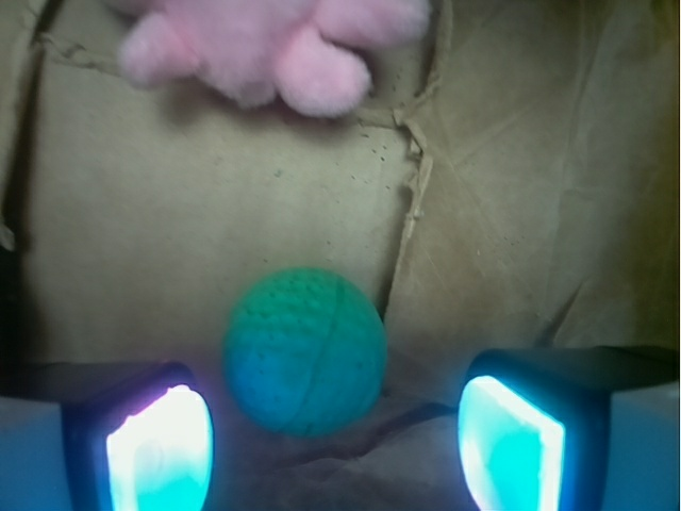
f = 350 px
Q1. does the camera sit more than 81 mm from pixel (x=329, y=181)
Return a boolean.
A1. True

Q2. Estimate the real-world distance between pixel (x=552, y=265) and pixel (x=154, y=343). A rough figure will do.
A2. Around 124 mm

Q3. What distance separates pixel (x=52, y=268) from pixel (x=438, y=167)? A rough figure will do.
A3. Around 111 mm

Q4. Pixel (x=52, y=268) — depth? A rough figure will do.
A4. Around 90 mm

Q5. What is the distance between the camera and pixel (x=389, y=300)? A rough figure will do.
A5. Around 104 mm

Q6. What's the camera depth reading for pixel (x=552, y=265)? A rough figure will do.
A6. Around 111 mm

